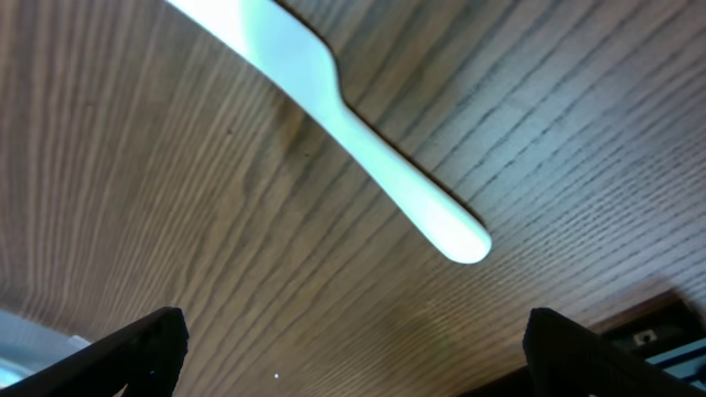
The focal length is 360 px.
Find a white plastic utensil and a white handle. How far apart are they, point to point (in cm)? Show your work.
White plastic utensil: at (254, 25), depth ≈ 11.6 cm
White handle: at (442, 220), depth ≈ 15.5 cm
Gap in the image plane ≈ 9.7 cm
Depth gap = 15.5 − 11.6 = 3.9 cm
Total distance = √(gap in the image plane² + depth gap²) = √(9.7² + 3.9²) = 10.5 cm
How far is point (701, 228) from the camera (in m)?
0.148
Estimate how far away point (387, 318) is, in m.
0.204
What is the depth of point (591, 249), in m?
0.160
